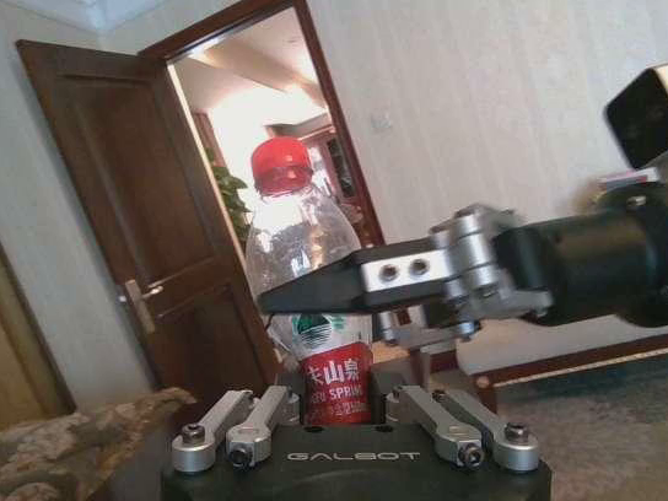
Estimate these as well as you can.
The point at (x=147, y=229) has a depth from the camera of 216cm.
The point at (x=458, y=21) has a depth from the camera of 227cm.
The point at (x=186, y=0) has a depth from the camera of 247cm.
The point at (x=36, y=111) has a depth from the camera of 192cm.
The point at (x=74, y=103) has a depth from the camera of 198cm.
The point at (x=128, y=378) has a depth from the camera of 207cm.
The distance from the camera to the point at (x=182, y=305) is 222cm.
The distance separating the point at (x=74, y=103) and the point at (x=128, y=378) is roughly 119cm.
